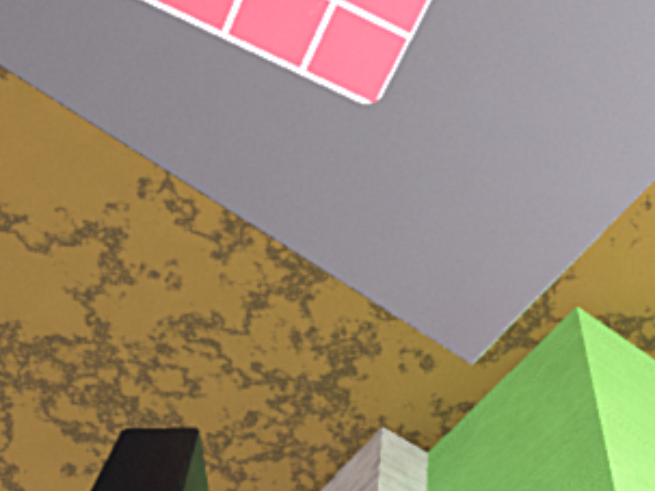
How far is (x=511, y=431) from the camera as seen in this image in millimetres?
1491

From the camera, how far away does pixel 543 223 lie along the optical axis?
562mm

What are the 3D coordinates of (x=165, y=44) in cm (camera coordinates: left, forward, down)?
(8.1, 53.2, -10.2)

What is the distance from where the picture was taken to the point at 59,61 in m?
0.54

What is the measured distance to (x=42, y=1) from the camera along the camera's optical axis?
528 mm

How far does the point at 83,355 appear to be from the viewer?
166.4 cm

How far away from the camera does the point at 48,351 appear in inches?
65.58

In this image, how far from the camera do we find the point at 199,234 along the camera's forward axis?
1531mm

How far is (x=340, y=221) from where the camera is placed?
57.4 centimetres

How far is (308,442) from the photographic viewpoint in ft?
5.63
